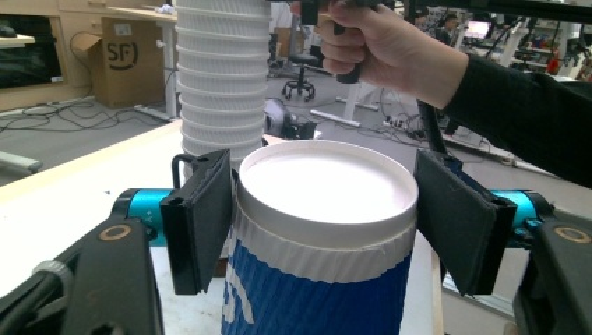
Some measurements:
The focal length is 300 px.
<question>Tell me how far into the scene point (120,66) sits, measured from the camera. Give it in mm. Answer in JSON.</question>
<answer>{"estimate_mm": 2291}</answer>
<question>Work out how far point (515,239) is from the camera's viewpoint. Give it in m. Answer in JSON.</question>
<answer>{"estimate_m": 0.073}</answer>
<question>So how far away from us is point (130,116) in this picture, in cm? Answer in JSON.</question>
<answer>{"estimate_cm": 228.8}</answer>
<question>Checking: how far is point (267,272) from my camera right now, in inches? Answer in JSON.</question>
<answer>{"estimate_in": 3.2}</answer>
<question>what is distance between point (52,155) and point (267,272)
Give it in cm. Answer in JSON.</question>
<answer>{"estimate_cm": 207.1}</answer>
